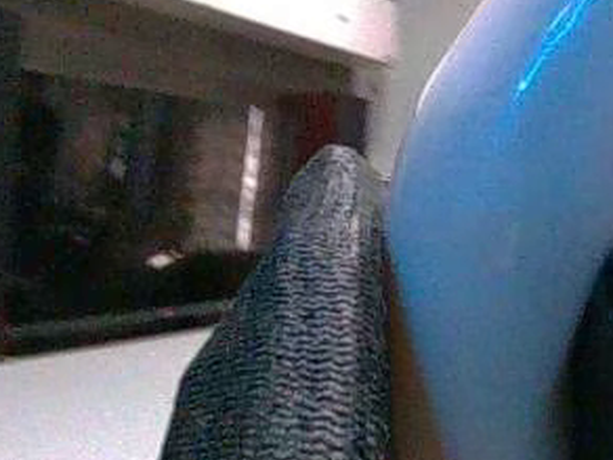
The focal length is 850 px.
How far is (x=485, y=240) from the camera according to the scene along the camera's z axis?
74 millimetres

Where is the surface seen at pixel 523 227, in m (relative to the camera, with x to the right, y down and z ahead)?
(0.019, 0.000, 0.073)

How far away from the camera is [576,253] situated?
7.3cm

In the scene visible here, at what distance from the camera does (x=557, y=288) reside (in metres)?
0.07

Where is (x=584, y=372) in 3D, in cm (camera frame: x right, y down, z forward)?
(2.5, 1.3, 7.6)

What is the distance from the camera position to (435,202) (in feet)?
0.25

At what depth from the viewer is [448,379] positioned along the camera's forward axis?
0.08 meters

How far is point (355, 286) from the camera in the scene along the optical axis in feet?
0.24

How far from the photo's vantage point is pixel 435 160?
77 millimetres

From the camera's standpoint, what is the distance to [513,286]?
0.244 feet

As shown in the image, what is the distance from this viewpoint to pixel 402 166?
0.272 ft

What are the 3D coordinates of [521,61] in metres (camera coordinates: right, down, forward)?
(0.019, -0.015, 0.071)

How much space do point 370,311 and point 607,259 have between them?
0.02m

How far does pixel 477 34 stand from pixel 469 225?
19 mm
